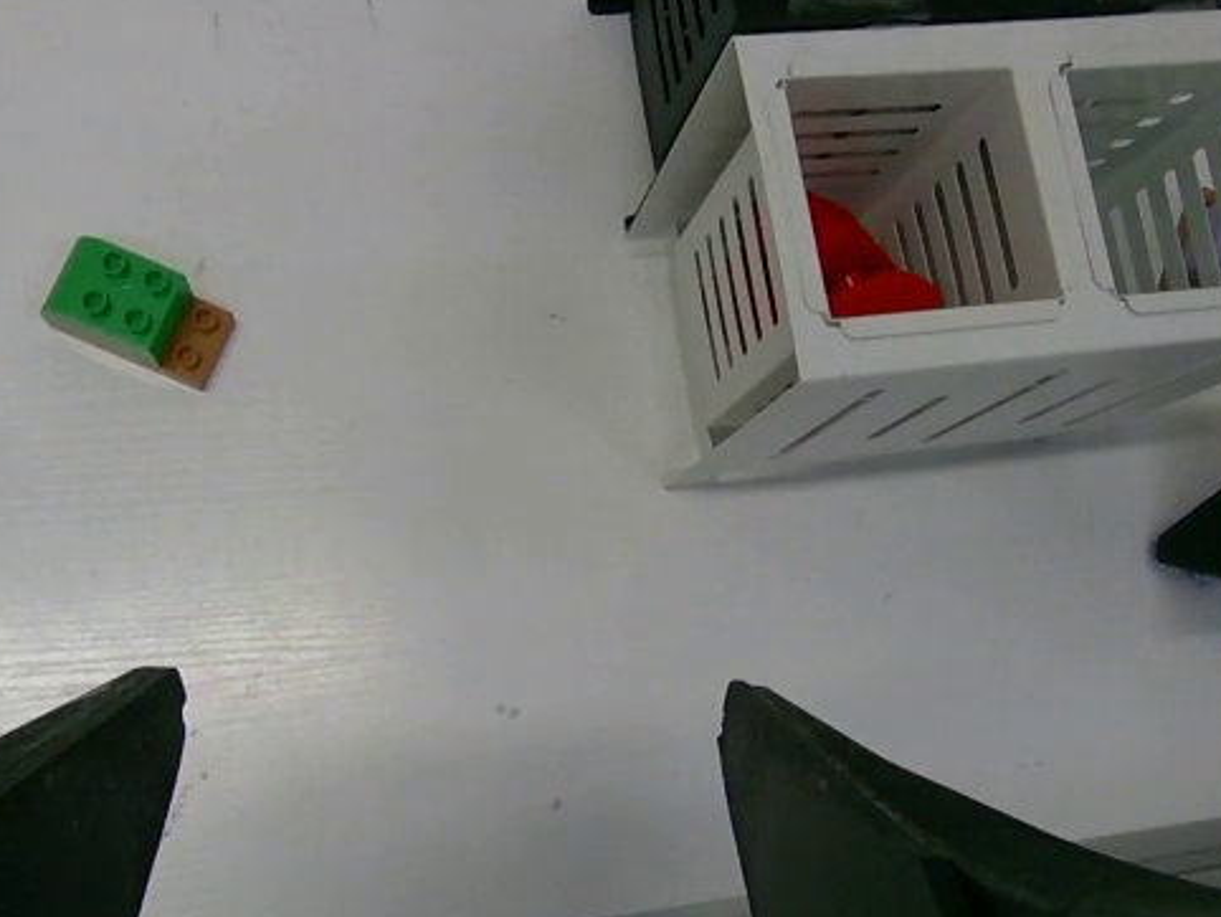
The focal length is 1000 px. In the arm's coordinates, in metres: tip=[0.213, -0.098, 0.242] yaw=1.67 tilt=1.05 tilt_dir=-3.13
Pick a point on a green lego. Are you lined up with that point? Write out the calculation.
Green lego: pixel (117, 300)
Going straight down, the gripper lands at: (383, 730)
Offset right in the picture ≈ -0.101 m
Offset up in the picture ≈ 0.150 m
Picture right, in the arm's axes = (cos(yaw), sin(yaw)) = (cos(1.67), sin(1.67)) = (-0.099, 0.995)
Picture up, in the arm's axes = (-sin(yaw), cos(yaw)) = (-0.995, -0.099)
Move = offset right · picture right + offset up · picture up = -0.101 · (-0.099, 0.995) + 0.150 · (-0.995, -0.099) = (-0.139, -0.115) m
Goal = tip + move = (0.213, -0.098) + (-0.139, -0.115) = (0.074, -0.213) m
Length of the move = √((-0.139)² + (-0.115)²) = 0.180 m
Lined up (within 0.02 m)? 0.180 ≥ 0.02, so no
